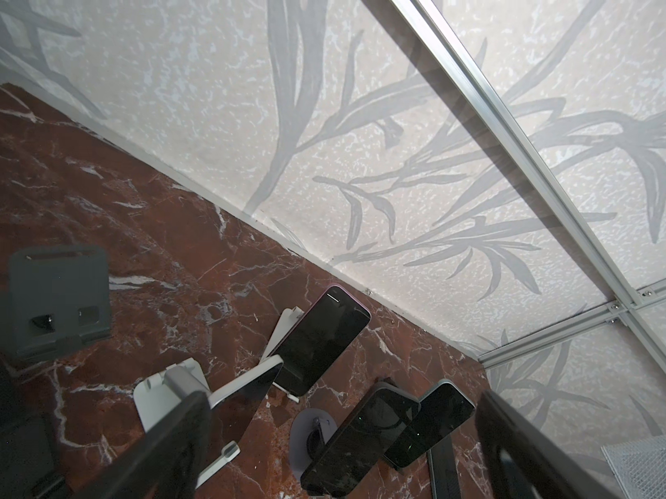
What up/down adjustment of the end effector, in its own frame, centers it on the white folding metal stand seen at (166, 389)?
down: 15.6 cm
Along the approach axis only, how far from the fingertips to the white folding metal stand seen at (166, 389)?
13.3 cm
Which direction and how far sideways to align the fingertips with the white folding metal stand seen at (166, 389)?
left: 17.5 cm
